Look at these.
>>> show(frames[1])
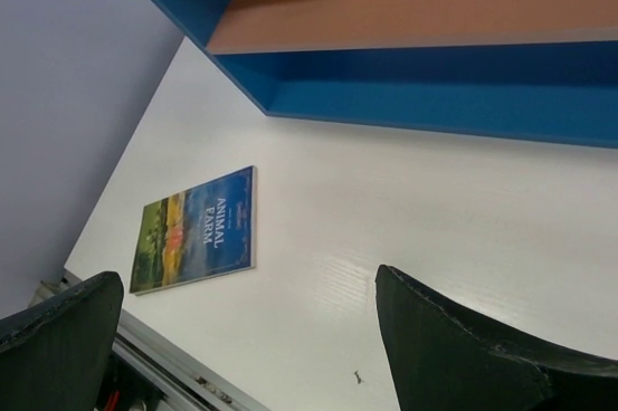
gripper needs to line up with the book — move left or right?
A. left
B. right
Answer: A. left
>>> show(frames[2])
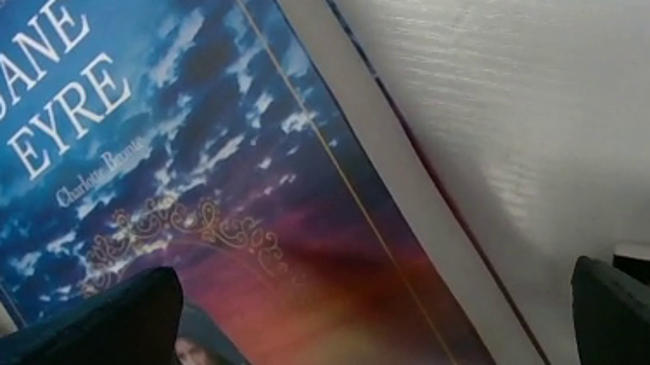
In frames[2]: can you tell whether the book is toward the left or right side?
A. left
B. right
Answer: A. left
